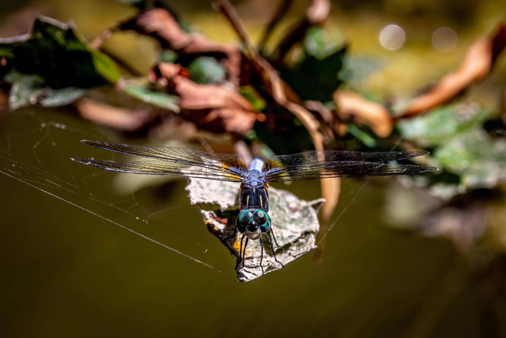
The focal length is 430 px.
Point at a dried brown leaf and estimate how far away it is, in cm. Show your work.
Position in the image: (186, 40)
Endpoints: (134, 17), (239, 65)
Apparent size = √((239 − 134)² + (65 − 17)²) = 115 px
Actual size ≈ 2.6 cm
Depth = focal length × actual size ÷ apparent size = 430 × 2.6 ÷ 115 = 9.7 cm
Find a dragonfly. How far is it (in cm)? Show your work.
Position in the image: (256, 175)
Endpoints: (74, 160), (436, 167)
Apparent size = √((436 − 74)² + (167 − 160)²) = 362 px
Actual size ≈ 7.4 cm
Depth = focal length × actual size ÷ apparent size = 430 × 7.4 ÷ 362 = 8.8 cm
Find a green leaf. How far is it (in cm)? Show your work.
Position in the image: (443, 123)
Endpoints: (401, 134), (491, 111)
Apparent size = √((491 − 401)² + (134 − 111)²) = 93 px
Actual size ≈ 2.3 cm
Depth = focal length × actual size ÷ apparent size = 430 × 2.3 ÷ 93 = 10.6 cm
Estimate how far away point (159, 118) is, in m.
0.108
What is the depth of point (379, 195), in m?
0.128
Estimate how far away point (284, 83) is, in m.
0.102
